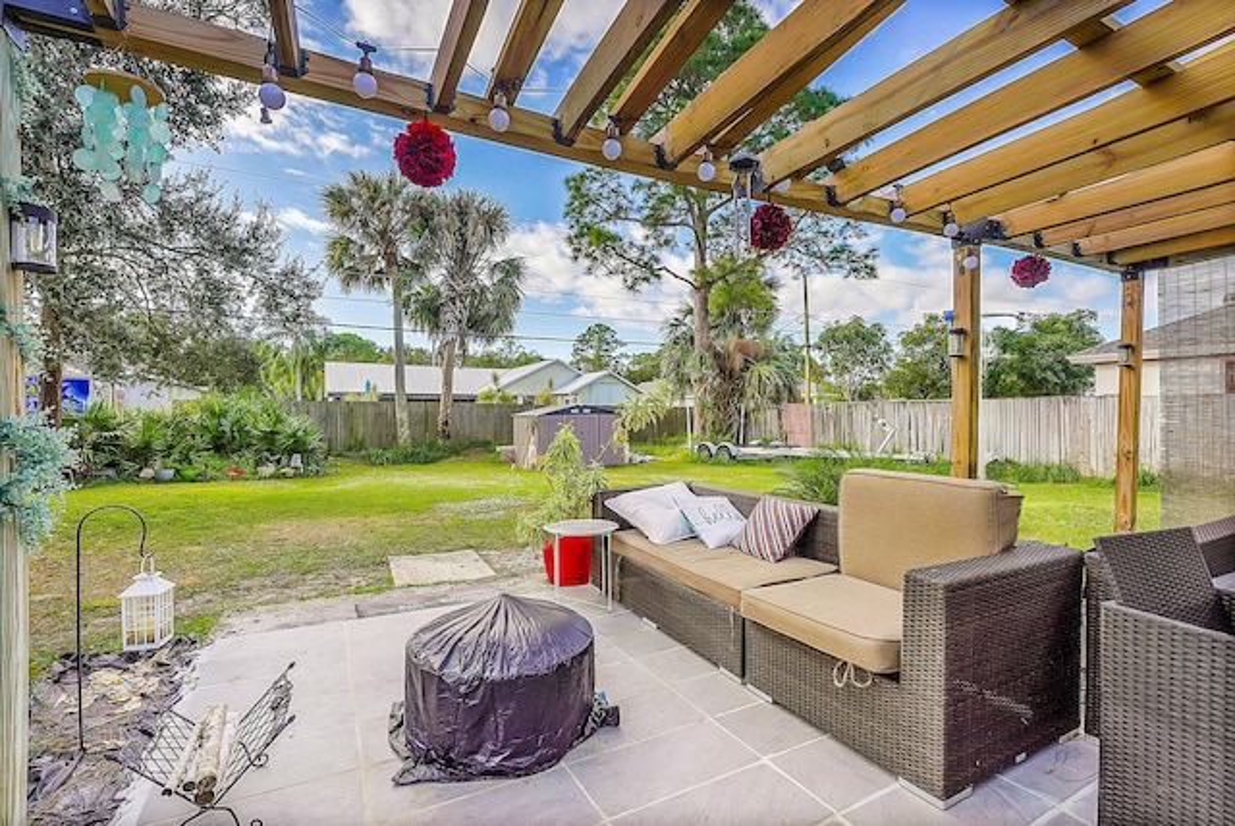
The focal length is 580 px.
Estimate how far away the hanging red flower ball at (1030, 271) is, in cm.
384.6
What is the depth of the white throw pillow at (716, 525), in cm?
329.7
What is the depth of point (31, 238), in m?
1.54
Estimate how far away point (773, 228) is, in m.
2.81
